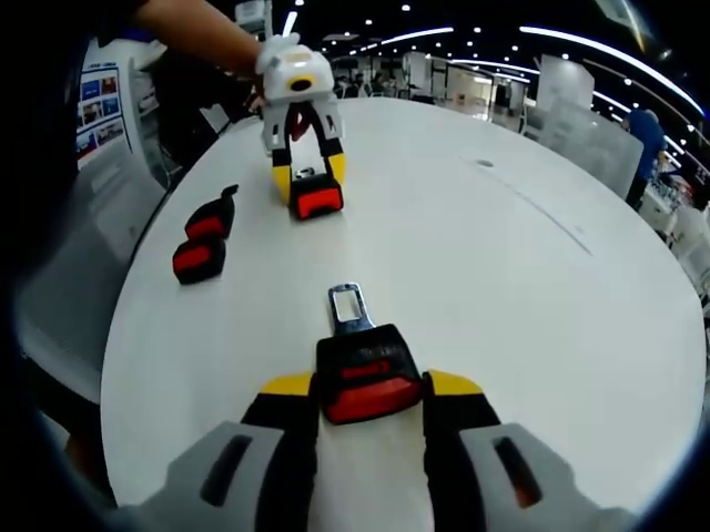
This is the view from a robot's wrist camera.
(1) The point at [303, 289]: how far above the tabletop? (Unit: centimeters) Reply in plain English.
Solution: Measured up from the tabletop, the point at [303, 289] is at 0.0 cm.
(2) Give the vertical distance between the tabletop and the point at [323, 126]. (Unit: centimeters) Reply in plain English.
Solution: Measured up from the tabletop, the point at [323, 126] is at 8.2 cm.
